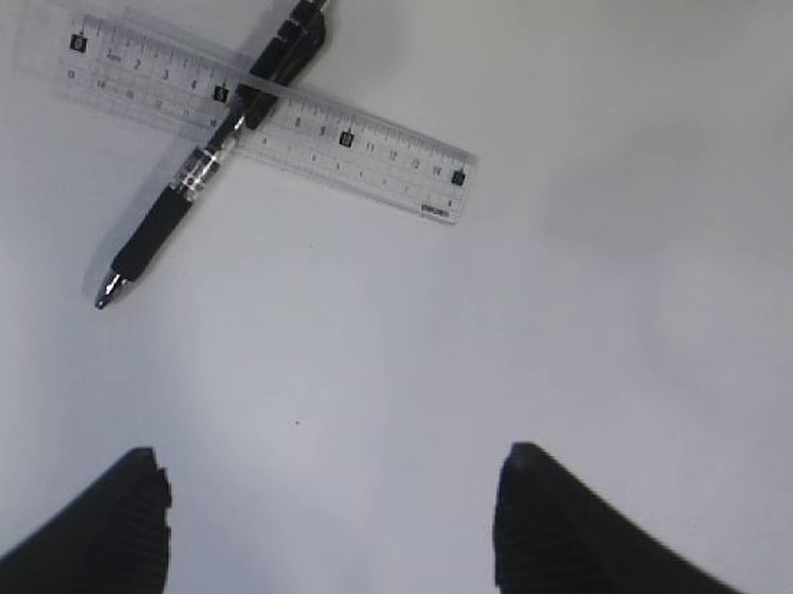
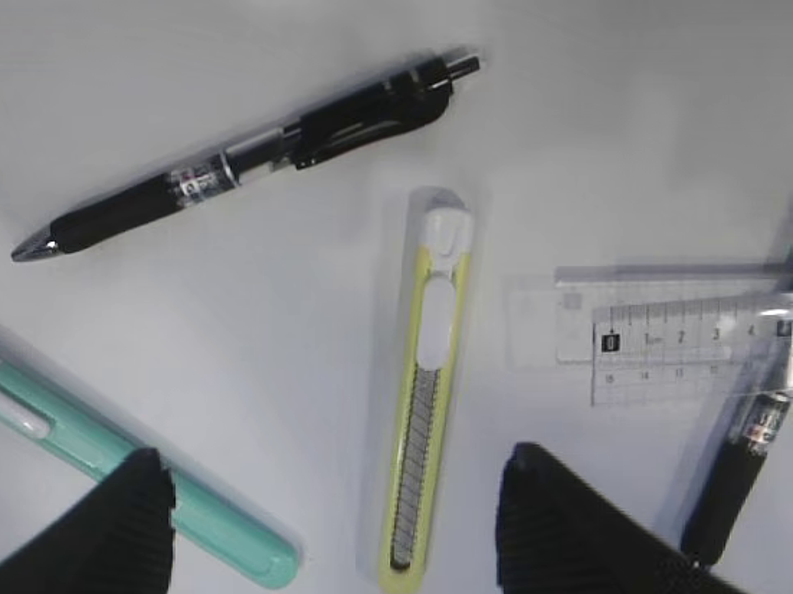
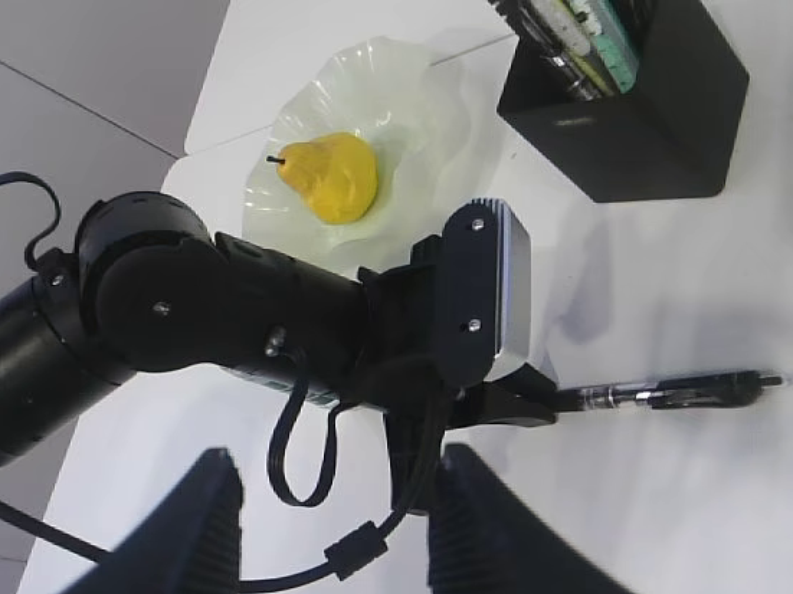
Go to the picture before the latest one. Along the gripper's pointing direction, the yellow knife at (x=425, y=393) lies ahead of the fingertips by 0.09 meters.
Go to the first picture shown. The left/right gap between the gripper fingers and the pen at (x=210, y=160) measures 0.04 meters left.
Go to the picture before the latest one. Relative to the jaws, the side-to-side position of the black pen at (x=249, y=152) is 0.02 meters left.
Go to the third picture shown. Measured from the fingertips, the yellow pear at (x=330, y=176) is 0.45 meters away.
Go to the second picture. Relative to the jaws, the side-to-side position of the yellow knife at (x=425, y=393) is 0.03 meters right.
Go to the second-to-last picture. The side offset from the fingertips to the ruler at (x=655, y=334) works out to 0.09 meters right.
